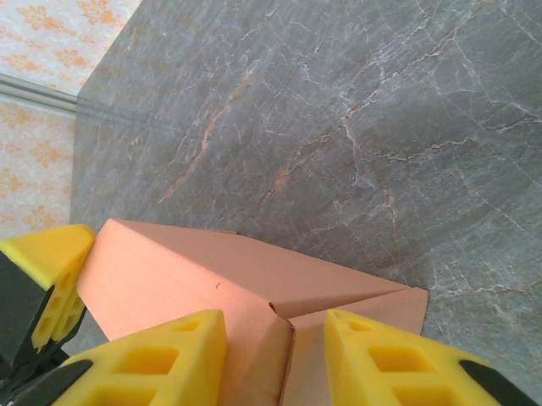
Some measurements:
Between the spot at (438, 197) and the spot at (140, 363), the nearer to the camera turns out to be the spot at (140, 363).
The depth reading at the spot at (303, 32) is 24.1 cm.
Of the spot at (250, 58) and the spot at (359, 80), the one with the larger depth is the spot at (250, 58).
